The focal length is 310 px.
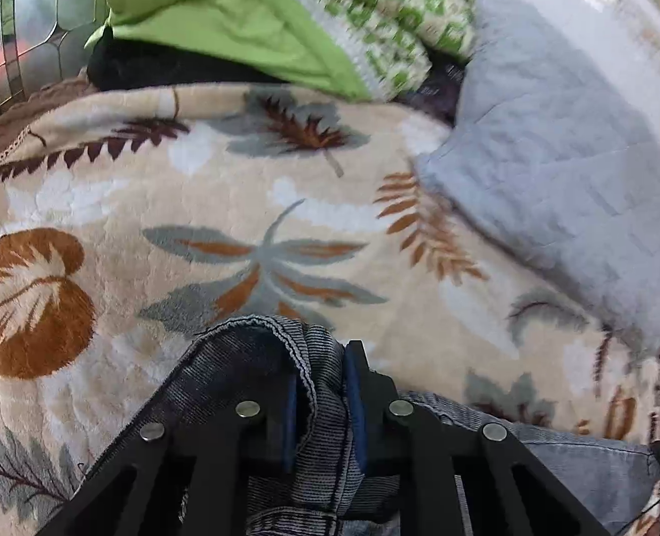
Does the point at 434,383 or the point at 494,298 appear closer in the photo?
the point at 434,383

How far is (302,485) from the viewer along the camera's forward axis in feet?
0.290

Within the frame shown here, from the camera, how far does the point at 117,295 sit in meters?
0.159

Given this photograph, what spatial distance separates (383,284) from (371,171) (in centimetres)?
13.5

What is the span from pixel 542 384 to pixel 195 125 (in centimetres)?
44.9

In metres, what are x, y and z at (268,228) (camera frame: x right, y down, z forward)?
(-0.047, -0.030, 0.231)

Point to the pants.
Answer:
(315,489)

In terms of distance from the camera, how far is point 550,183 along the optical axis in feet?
0.956

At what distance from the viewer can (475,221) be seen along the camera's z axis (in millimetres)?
331

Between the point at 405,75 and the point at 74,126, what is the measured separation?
1.285 feet

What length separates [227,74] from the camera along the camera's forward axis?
0.874ft

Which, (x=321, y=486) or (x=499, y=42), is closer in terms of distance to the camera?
(x=321, y=486)

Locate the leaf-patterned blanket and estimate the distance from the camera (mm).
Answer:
(119, 227), 181 mm

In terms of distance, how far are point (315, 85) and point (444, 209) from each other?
205mm

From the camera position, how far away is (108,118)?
207mm

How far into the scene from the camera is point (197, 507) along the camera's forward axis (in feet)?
0.136

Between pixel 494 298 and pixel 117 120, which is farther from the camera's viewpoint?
pixel 494 298

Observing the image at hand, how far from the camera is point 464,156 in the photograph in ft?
1.179

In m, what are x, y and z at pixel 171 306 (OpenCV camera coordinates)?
(-0.097, 0.024, 0.172)
